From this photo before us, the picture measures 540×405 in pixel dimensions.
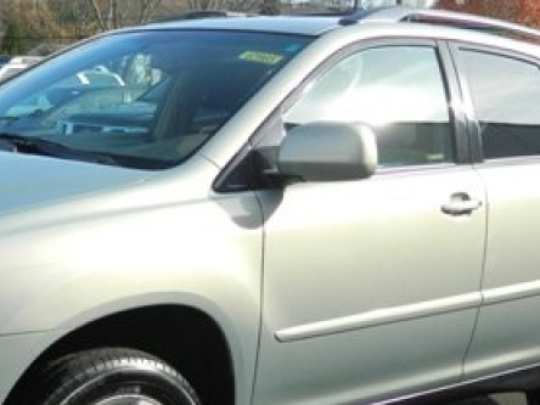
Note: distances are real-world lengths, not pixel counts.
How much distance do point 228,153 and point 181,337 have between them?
0.58 meters

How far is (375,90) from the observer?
3.89 metres

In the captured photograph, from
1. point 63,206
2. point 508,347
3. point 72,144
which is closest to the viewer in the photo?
point 63,206

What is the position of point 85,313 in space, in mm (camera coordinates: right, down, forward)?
(-489, 294, 2797)

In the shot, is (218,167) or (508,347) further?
(508,347)

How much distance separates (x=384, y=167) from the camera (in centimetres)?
378

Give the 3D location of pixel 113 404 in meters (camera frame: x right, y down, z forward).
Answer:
(-0.43, 0.56, 2.92)

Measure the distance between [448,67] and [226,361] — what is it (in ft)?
5.20

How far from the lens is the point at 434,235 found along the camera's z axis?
12.6 feet

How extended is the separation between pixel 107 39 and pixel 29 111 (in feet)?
2.07

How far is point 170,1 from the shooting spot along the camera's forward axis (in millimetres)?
62485

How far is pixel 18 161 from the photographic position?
3287mm

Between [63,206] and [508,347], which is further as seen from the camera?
[508,347]

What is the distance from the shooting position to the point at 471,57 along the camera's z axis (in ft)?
14.2

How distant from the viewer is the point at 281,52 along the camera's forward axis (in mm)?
3730

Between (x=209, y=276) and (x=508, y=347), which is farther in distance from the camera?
(x=508, y=347)

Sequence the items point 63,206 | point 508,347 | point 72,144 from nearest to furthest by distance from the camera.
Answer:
point 63,206 < point 72,144 < point 508,347

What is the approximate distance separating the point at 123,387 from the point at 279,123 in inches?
41.0

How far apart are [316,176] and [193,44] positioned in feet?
3.36

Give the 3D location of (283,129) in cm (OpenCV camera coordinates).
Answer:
(4, -23, 349)

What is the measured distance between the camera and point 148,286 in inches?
115

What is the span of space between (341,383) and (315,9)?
2.04 metres

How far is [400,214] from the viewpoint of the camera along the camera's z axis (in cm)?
372
